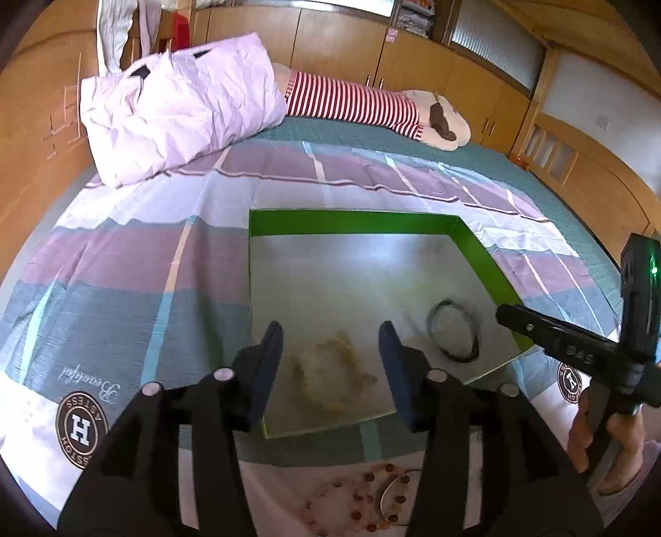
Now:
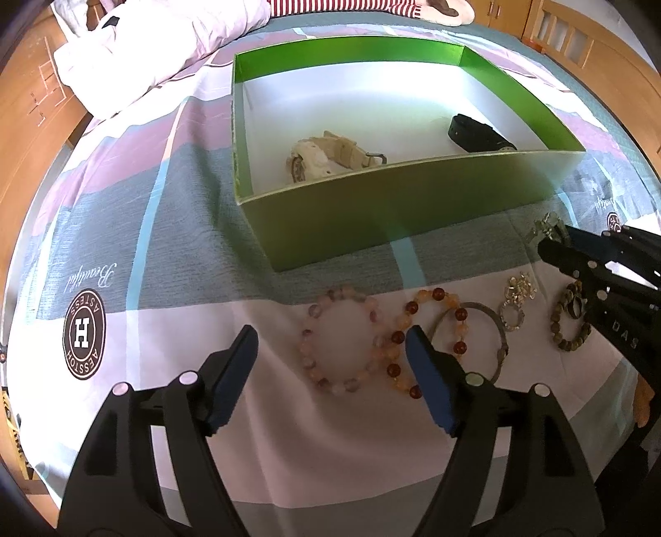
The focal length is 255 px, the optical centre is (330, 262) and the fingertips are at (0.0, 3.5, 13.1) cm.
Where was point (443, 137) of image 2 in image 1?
[424, 328]
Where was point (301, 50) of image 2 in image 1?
[312, 218]
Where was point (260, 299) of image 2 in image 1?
[262, 464]
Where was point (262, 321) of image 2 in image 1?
[264, 480]
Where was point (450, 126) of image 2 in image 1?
[432, 315]
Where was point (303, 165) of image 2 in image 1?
[304, 376]
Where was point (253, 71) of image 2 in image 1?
[265, 229]
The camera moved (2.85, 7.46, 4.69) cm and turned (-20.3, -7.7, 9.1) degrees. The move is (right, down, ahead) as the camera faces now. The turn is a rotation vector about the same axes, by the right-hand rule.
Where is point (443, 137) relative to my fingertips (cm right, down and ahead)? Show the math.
Match in image 1: (424, 328)
Lens distortion: too large to triangulate
Depth by eye ≈ 20.5 cm
Right of the camera ≈ 10.8 cm
Down from the camera ≈ -12.0 cm
Offset = (right, down, depth) - fingertips = (10.8, -12.0, 20.5) - (0.0, 3.5, 13.1) = (10.8, -15.5, 7.4) cm
Between the fingers? no
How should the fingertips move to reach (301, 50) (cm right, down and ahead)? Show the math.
Match in image 1: (312, 218)
Lens distortion: too large to triangulate
Depth by eye ≈ 18.1 cm
Right of the camera ≈ -2.8 cm
Down from the camera ≈ -20.5 cm
Offset = (right, down, depth) - fingertips = (-2.8, -20.5, 18.1) - (0.0, 3.5, 13.1) = (-2.8, -24.0, 5.0) cm
Between the fingers? no
